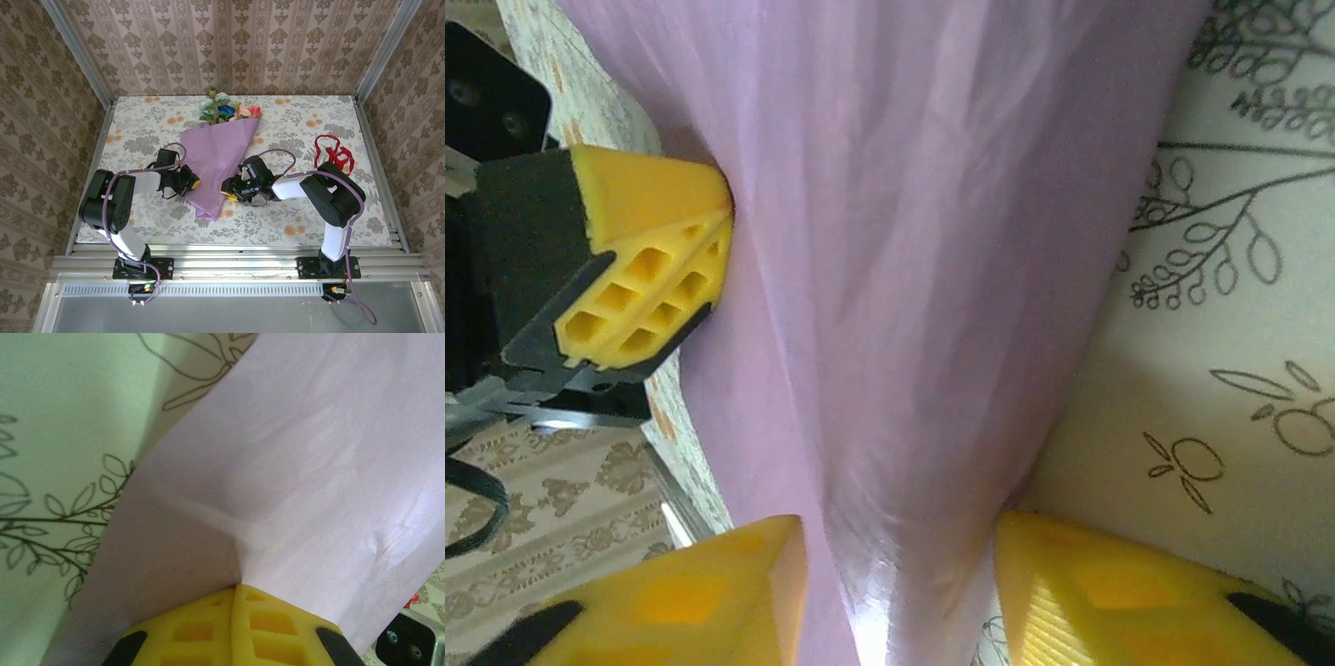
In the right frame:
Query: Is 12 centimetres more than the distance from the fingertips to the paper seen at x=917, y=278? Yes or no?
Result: yes
